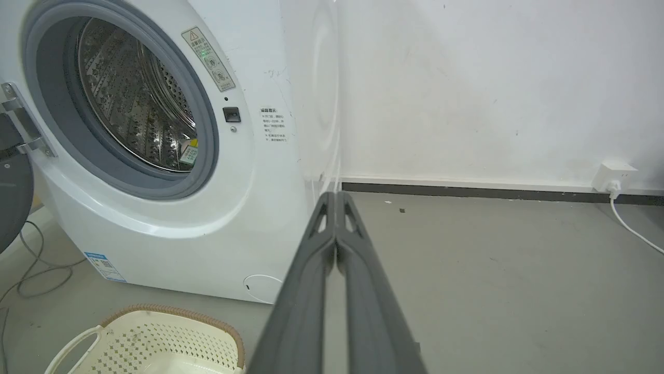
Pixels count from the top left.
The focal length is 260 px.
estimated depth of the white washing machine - 61.8 cm
